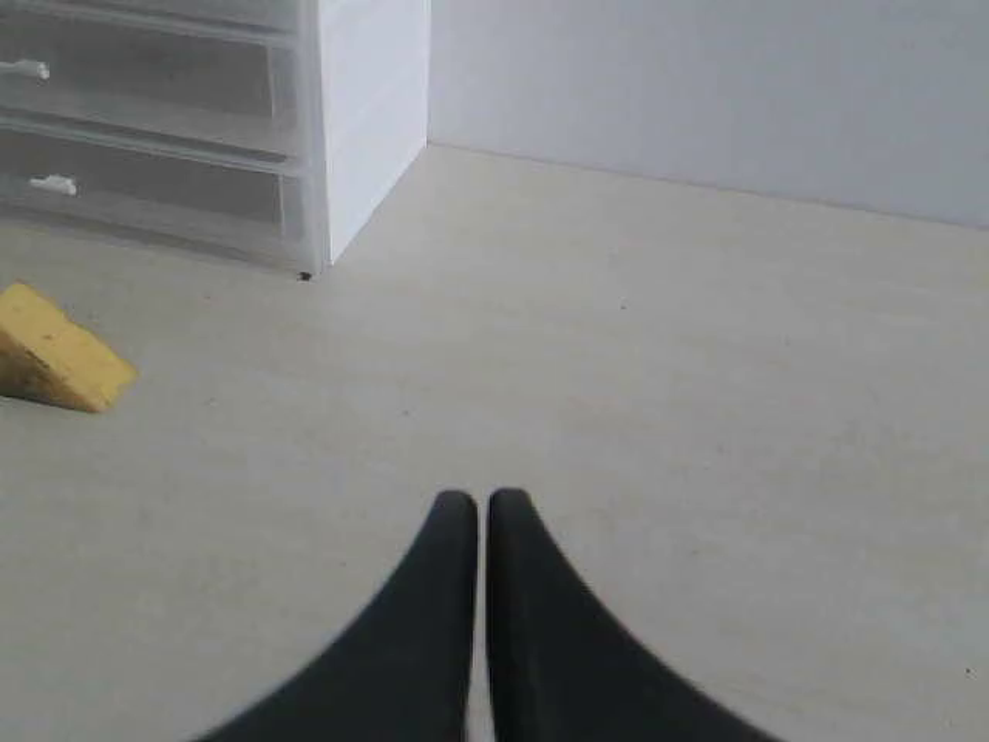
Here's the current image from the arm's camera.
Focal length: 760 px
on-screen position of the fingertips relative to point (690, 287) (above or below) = below
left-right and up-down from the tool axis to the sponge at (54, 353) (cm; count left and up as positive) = [21, -6]
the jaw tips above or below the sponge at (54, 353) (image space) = below
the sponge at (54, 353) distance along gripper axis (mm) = 246
